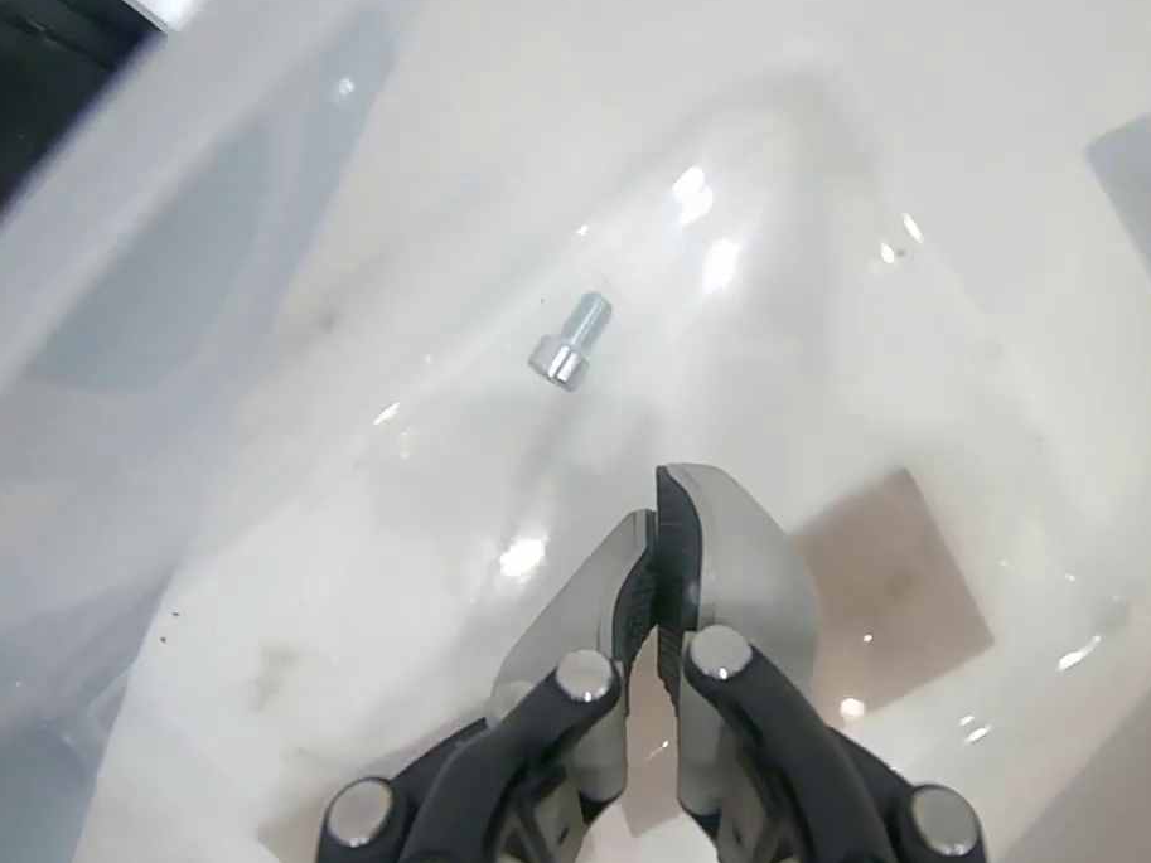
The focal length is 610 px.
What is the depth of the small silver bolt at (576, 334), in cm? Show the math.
Real size ≈ 2.3 cm
Edges: (548, 380), (602, 295)
Apparent size = sqrt((602 - 548)^2 + (380 - 295)^2) = 101 px
Distance from the camera = focal length * real size / apparent size = 610 * 2.3 / 101 = 13.9 cm
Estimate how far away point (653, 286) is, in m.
0.139
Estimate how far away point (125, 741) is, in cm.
16.6
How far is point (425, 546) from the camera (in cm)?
15.3
